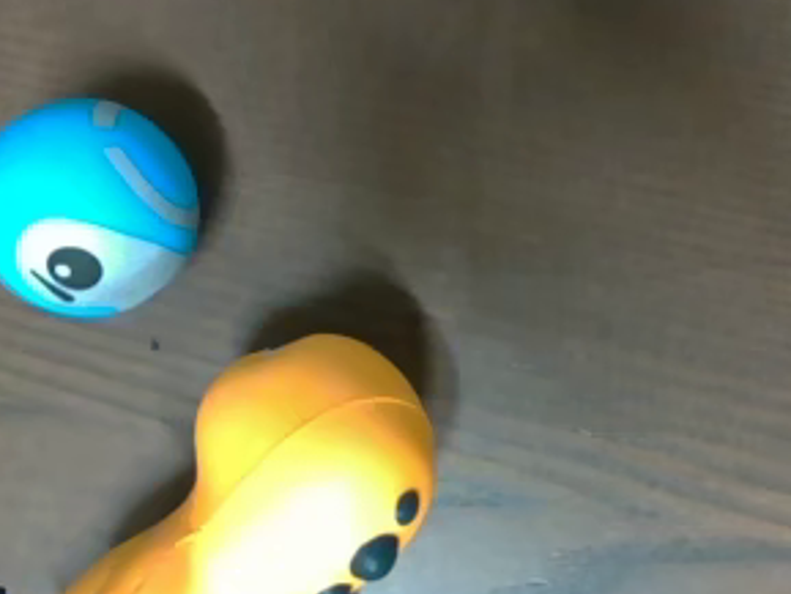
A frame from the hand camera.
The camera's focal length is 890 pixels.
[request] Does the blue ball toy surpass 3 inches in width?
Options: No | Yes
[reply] No
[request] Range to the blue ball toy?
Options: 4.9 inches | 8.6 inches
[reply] 8.6 inches
